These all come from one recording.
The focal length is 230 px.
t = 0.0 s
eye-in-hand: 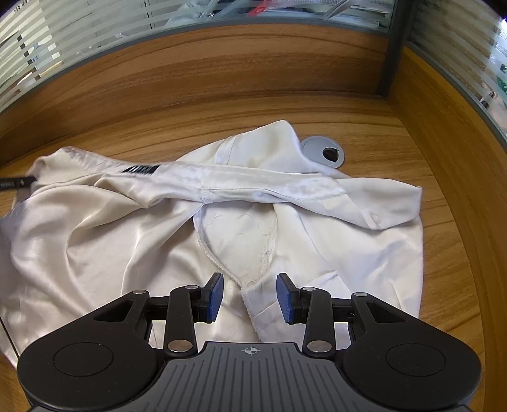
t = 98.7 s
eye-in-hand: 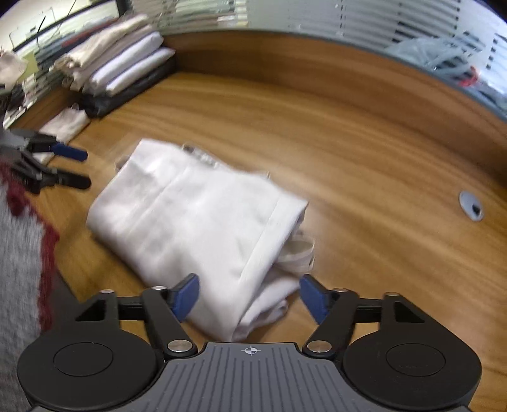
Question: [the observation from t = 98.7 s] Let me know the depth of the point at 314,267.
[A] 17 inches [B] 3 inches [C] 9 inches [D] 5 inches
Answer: C

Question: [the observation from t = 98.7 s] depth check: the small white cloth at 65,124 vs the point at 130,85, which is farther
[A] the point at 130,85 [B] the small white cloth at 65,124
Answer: A

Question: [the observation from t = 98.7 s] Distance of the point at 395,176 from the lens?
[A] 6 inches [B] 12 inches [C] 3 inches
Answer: B

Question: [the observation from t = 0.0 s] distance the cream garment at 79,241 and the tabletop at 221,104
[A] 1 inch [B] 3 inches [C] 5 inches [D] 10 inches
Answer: D

